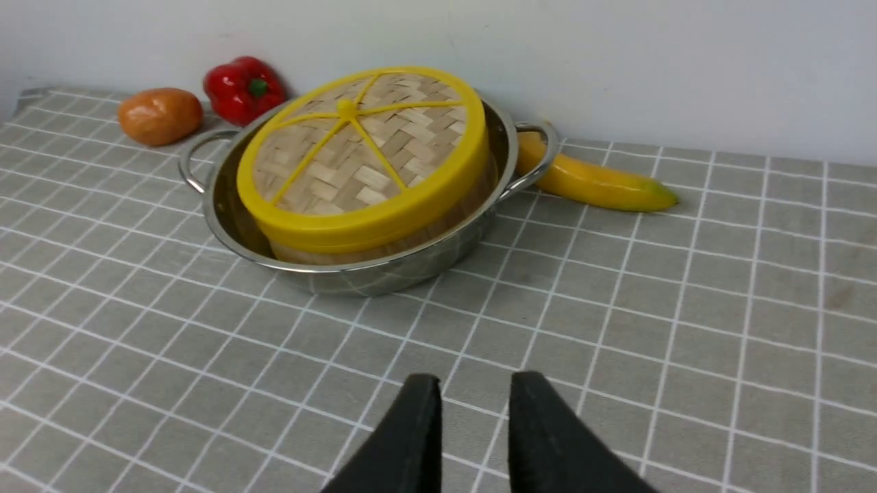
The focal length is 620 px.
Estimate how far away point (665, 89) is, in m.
0.575
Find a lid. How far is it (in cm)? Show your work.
Position in the image: (364, 159)
Edges: (248, 209), (483, 111)
Size in pixels = sqrt((483 - 248)**2 + (209 - 111)**2) = 255 px
True size ~ 21.4 cm
Depth = focal length * true size / size in pixels = 620 * 21.4 / 255 = 52.0 cm
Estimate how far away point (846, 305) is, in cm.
45.5
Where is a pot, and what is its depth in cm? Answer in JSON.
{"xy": [379, 276], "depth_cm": 49.4}
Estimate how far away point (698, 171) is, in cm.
58.1
